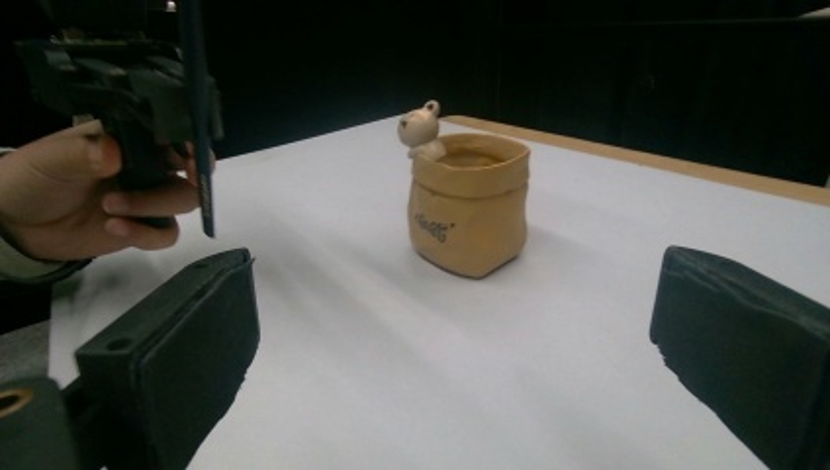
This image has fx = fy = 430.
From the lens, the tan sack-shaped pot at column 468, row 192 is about 25.5 centimeters away.
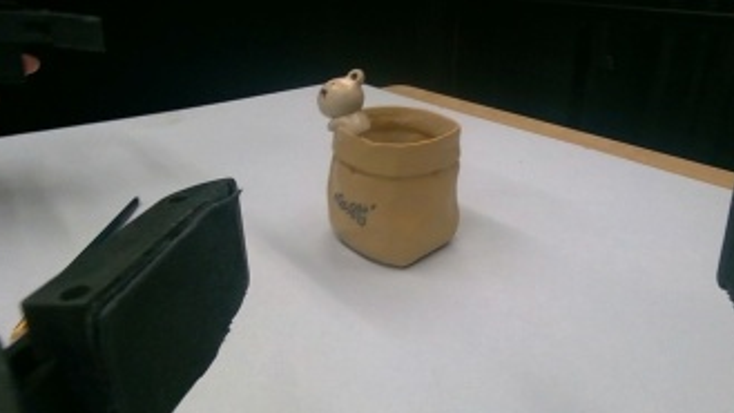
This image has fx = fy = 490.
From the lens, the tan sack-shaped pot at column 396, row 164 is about 26.1 centimeters away.
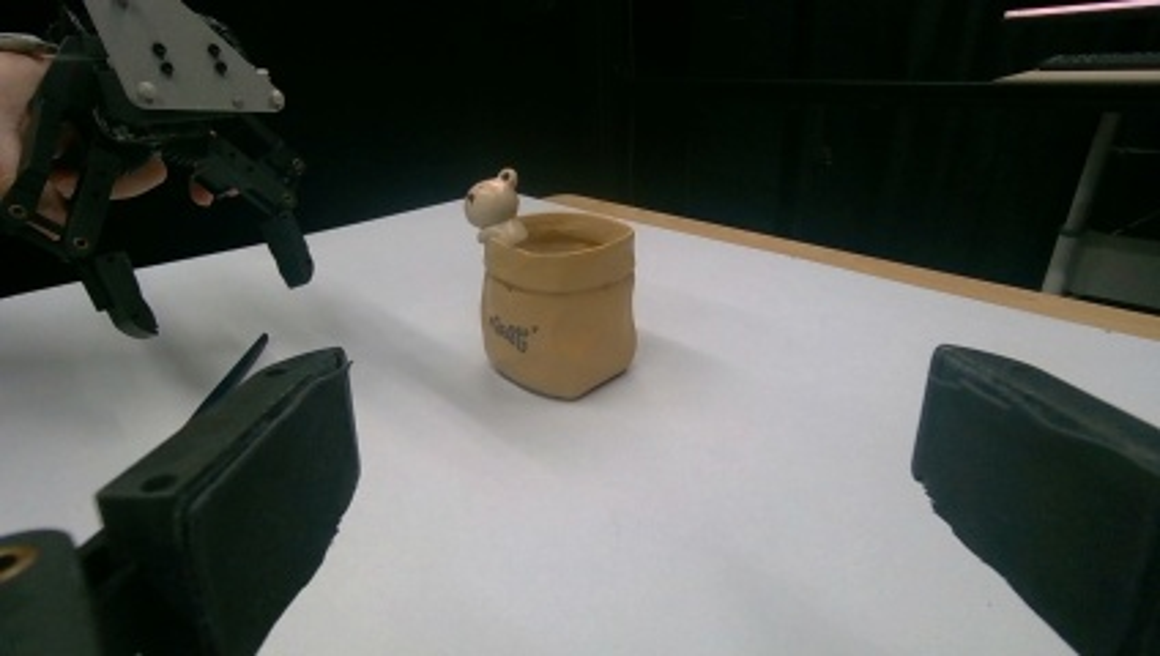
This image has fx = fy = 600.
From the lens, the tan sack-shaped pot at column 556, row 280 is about 27.3 centimeters away.
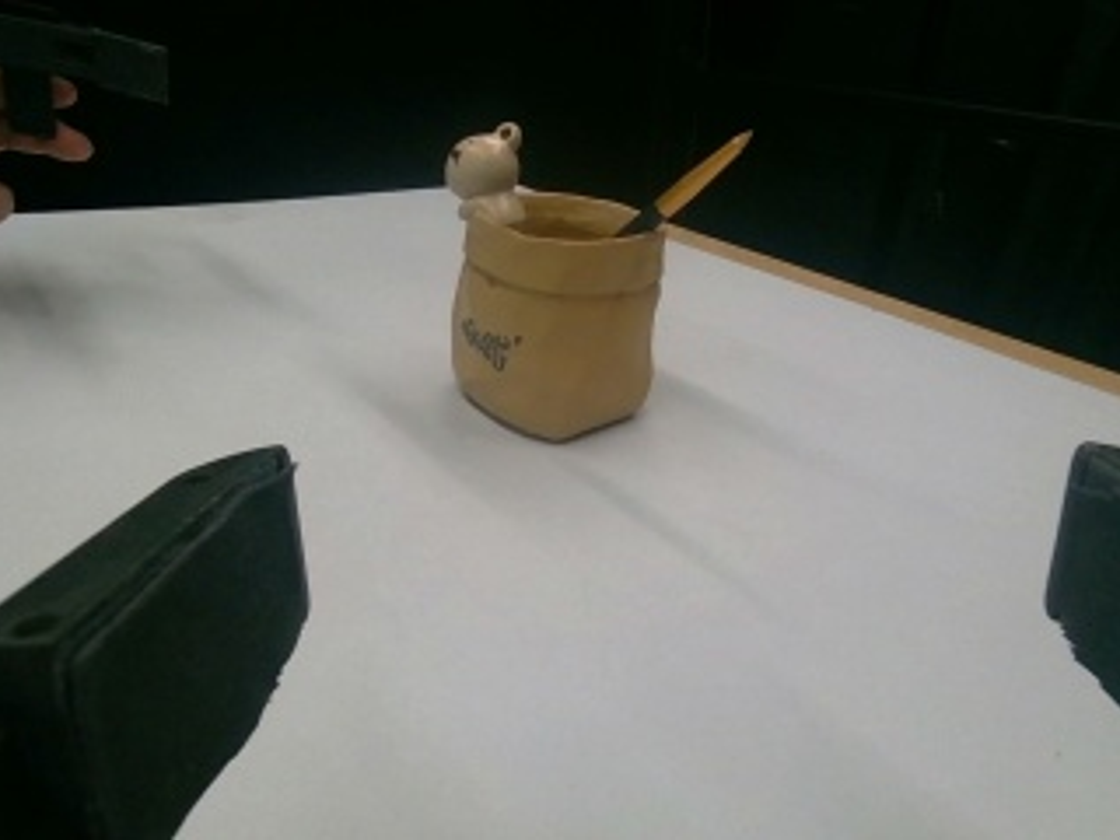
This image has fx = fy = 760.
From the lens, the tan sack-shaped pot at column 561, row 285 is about 26.2 centimeters away.
